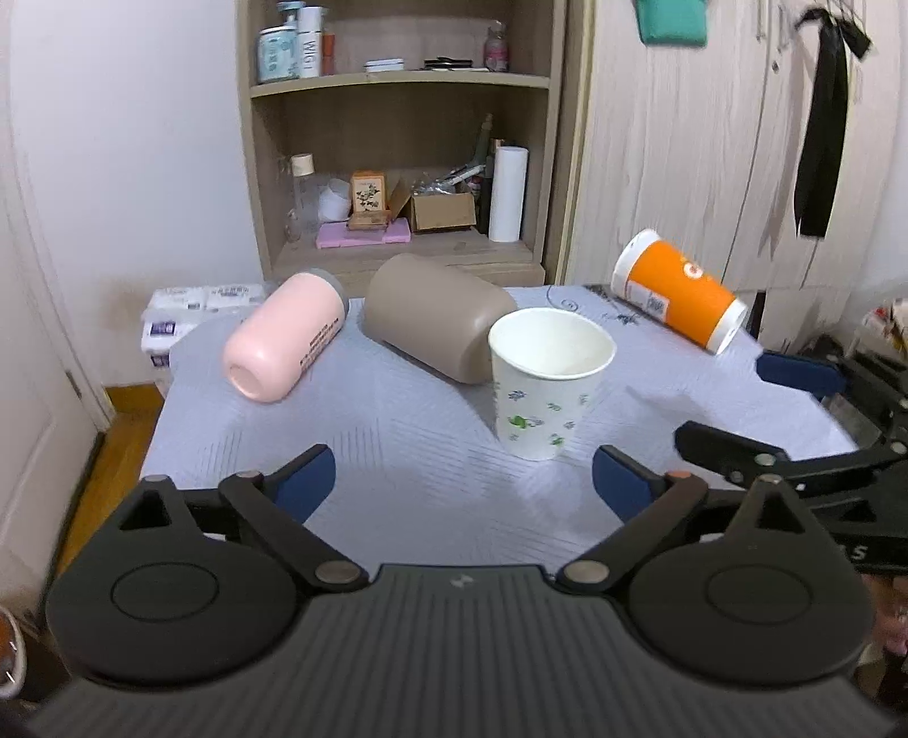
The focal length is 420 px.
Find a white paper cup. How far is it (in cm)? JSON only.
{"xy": [550, 357], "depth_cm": 26.8}
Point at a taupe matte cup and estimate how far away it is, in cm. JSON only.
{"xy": [433, 311], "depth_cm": 29.7}
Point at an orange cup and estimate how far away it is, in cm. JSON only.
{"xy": [654, 275], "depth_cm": 38.7}
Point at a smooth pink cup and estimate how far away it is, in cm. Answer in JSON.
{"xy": [269, 352], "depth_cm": 26.9}
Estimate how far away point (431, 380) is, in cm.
32.8
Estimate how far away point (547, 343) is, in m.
0.27
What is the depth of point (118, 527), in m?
0.06
